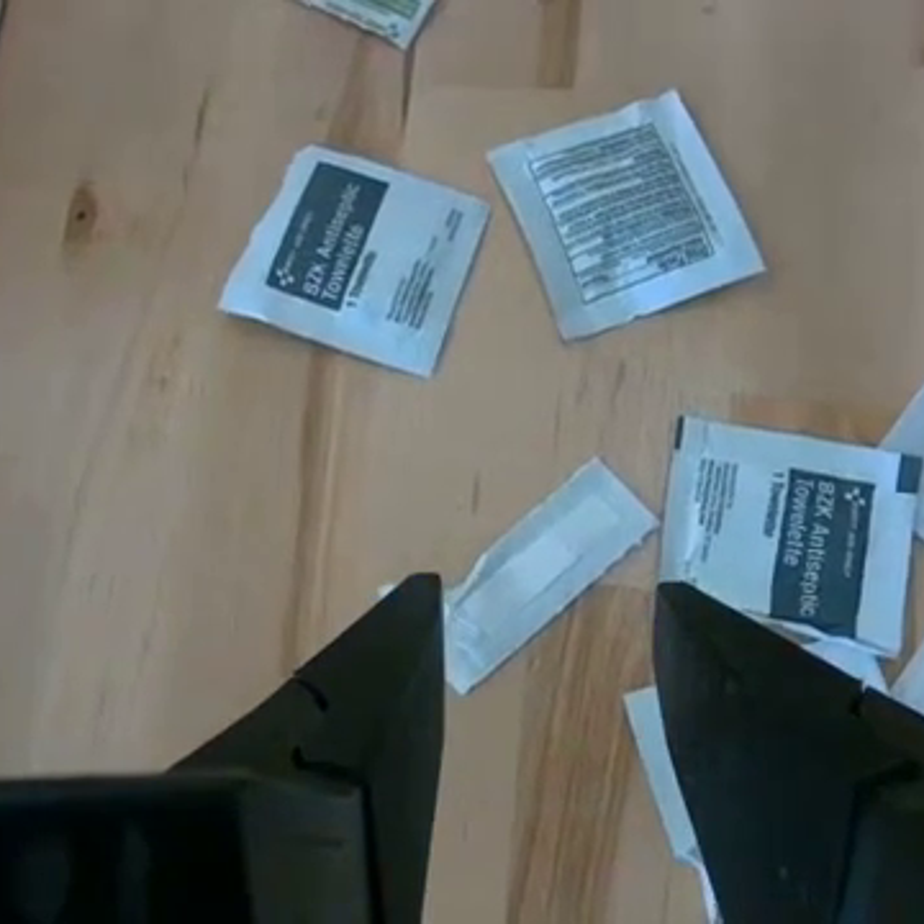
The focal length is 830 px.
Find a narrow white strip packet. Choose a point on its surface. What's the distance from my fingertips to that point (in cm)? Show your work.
Where the fingertips would meet: pixel (559, 614), depth: about 11.0 cm
Narrow white strip packet: pixel (550, 571), depth: about 19.3 cm
Ahead = object depth - fingertip depth = 19.3 - 11.0 = 8.3 cm
Right of the fingertips: about 0.6 cm
Down from the fingertips: about 0.5 cm
Total distance = sqrt(ahead^2 + right^2 + down^2) = sqrt(8.3^2 + 0.6^2 + 0.5^2) = 8.3 cm
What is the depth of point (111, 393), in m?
0.209
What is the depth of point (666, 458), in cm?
19.7
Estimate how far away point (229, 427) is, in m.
0.205
